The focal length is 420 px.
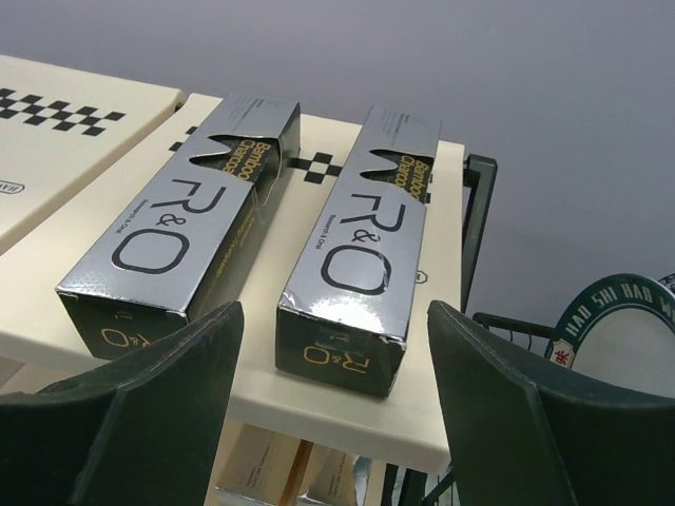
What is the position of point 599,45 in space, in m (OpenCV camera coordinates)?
(0.210, -0.170, 0.328)

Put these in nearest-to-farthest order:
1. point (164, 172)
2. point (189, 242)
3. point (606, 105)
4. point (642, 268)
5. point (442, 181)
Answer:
point (189, 242) → point (164, 172) → point (442, 181) → point (606, 105) → point (642, 268)

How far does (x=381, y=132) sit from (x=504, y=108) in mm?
192

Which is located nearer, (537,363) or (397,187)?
(537,363)

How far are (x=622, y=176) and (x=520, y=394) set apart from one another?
0.403 metres

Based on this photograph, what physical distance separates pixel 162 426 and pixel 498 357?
73 millimetres

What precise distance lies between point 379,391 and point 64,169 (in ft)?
0.783

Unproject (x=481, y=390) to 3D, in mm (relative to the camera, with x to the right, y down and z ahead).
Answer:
(33, 30, 94)

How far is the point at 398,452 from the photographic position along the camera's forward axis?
16.1 centimetres

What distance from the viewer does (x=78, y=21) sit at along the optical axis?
1.343 feet

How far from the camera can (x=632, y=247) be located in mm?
427

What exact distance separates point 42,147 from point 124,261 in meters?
0.188

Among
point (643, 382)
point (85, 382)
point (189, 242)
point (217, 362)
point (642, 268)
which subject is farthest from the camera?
point (642, 268)

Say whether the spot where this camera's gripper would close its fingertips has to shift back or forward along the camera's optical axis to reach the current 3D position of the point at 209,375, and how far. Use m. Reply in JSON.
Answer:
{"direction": "back", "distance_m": 0.035}

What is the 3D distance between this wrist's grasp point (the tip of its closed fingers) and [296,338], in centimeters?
1.7

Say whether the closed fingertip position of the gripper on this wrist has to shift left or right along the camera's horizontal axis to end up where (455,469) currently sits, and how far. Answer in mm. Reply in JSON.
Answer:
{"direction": "right", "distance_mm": 35}

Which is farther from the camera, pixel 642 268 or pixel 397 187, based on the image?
pixel 642 268

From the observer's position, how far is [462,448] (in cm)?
11.0

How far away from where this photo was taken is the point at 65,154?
0.891ft

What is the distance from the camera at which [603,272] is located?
458mm

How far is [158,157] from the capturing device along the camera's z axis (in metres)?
0.278

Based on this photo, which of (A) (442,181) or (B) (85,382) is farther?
(A) (442,181)

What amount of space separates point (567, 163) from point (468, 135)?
0.321 ft

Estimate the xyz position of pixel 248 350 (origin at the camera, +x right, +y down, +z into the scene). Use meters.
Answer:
(-0.038, 0.040, 0.178)

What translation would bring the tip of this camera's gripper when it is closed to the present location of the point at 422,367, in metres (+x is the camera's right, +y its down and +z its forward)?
(0.038, 0.029, 0.031)

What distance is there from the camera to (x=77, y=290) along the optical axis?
0.461 feet

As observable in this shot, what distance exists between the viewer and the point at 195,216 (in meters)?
0.175
